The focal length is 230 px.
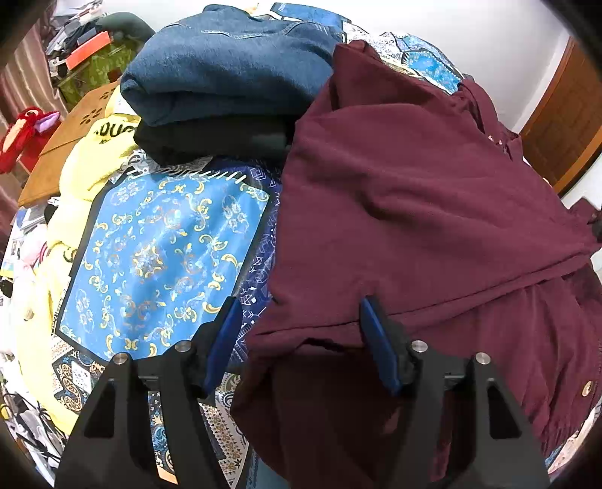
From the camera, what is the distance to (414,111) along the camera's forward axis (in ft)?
0.544

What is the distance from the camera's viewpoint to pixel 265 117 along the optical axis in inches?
7.39

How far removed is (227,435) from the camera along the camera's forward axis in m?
0.121

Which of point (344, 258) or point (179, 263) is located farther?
point (179, 263)

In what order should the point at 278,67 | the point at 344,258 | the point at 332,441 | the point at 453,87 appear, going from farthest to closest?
the point at 453,87 > the point at 278,67 > the point at 344,258 > the point at 332,441

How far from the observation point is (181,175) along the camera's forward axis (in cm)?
20.7

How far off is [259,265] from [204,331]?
10.5cm

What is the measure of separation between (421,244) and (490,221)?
67 millimetres

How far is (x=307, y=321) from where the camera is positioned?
0.104m

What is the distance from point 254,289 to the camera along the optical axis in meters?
0.172

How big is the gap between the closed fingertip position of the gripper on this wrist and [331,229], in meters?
0.046

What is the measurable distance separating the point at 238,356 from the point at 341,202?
0.131 m

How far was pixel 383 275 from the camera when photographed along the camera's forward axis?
0.375 feet

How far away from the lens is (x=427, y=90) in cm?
16.8

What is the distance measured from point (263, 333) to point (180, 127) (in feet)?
0.638

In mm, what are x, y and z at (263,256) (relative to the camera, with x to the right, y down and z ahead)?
(-31, 11, 187)

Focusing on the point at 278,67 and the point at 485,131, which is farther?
the point at 485,131

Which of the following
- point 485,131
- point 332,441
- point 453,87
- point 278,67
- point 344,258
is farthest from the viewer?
point 453,87

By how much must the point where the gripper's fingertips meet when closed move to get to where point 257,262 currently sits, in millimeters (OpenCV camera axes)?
(-36, -19, 55)

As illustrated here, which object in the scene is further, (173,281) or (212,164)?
(212,164)

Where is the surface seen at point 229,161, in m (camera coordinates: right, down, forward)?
(-0.076, -0.086, 0.223)

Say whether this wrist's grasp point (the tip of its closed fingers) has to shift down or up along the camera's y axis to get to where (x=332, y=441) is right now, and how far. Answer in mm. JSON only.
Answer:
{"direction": "down", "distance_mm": 58}

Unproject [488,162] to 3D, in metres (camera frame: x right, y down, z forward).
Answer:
(0.199, -0.086, 0.175)

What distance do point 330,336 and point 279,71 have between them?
18.7 cm

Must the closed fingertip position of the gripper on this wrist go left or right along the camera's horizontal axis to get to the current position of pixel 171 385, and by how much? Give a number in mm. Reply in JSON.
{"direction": "left", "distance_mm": 39}

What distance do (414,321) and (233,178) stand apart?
0.194 metres

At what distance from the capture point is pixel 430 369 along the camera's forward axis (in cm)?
5.9
